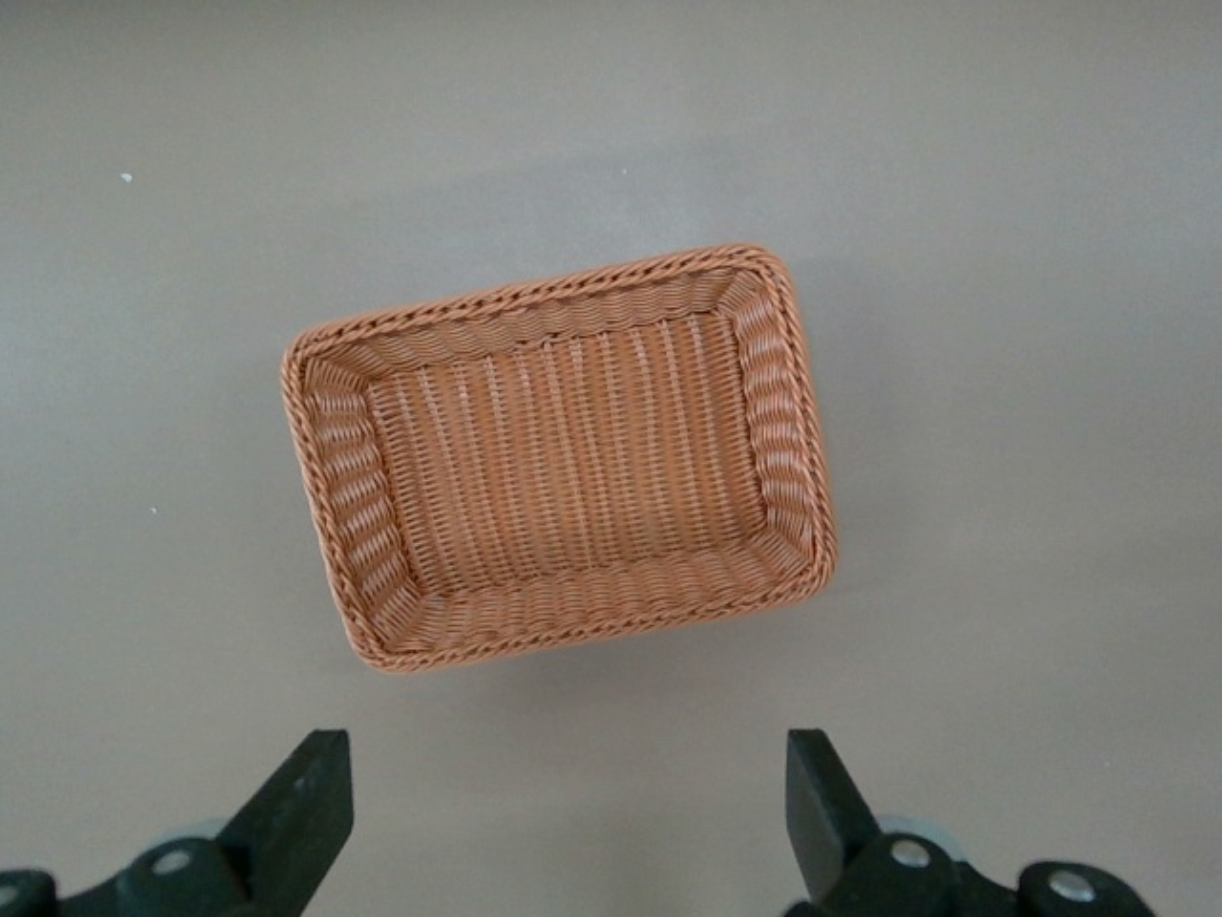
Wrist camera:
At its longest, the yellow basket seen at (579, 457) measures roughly 33 centimetres.
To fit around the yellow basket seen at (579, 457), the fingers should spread 24 centimetres.
